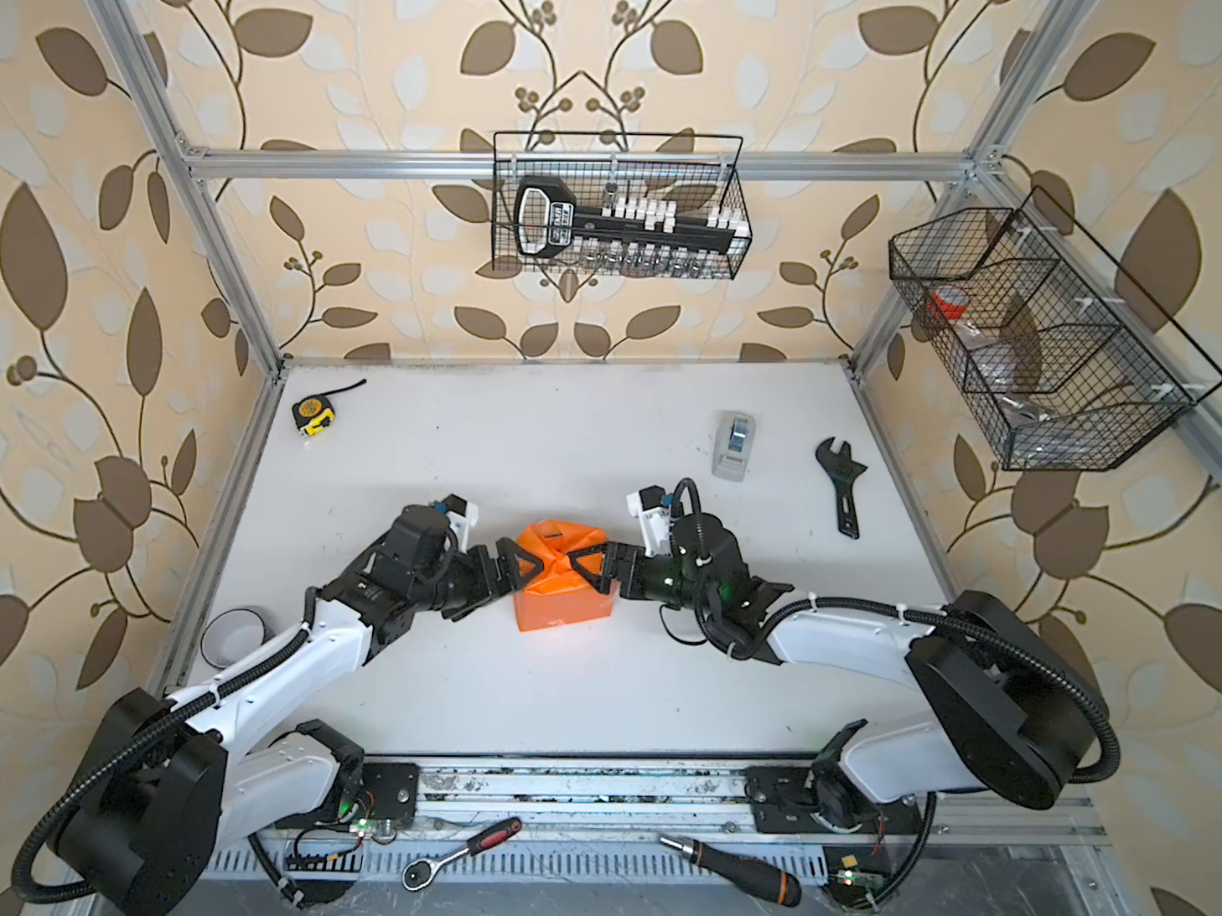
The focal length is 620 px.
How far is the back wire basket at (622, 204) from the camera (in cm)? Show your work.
Edges: (621, 274), (624, 133)
Physical span ≈ 21.7 cm
Span in the image = √((624 − 621)² + (274 − 133)²) = 141 px
Depth = focal length × physical span / span in the image = 620 × 21.7 / 141 = 95.4 cm
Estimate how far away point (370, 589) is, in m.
0.627
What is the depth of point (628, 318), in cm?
118.3
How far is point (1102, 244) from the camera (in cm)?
71.4
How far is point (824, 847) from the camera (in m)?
0.724
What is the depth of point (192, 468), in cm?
100.8
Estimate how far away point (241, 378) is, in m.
1.169
